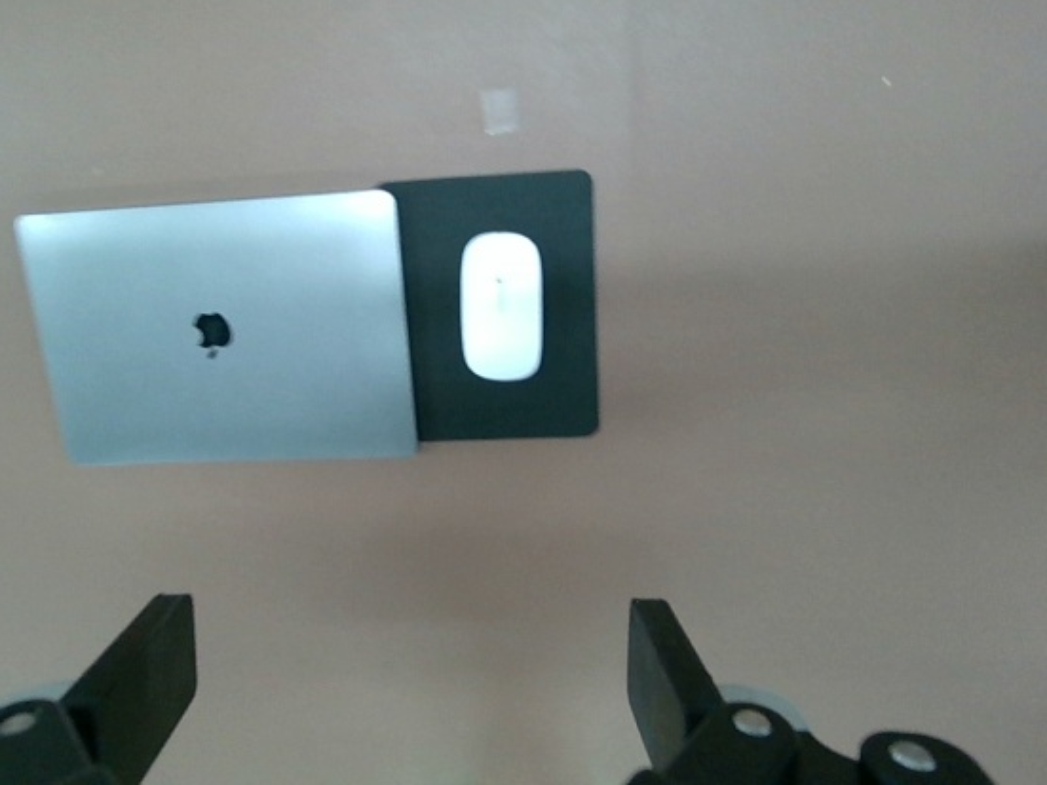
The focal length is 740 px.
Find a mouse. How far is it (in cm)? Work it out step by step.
Position in the image: (502, 263)
Endpoints: (501, 232), (501, 381)
Size in the image = 381 − 232 = 149 px
Physical size ≈ 11.4 cm
Distance from the camera = focal length × physical size / size in the image = 740 × 11.4 / 149 = 56.6 cm
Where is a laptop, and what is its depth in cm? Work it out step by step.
Position in the image: (211, 329)
Endpoints: (43, 347), (405, 322)
Size in the image = √((405 − 43)² + (347 − 322)²) = 363 px
Physical size ≈ 29.9 cm
Distance from the camera = focal length × physical size / size in the image = 740 × 29.9 / 363 = 61.0 cm
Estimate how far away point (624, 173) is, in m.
0.530
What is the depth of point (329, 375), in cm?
57.7
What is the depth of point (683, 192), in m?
0.530
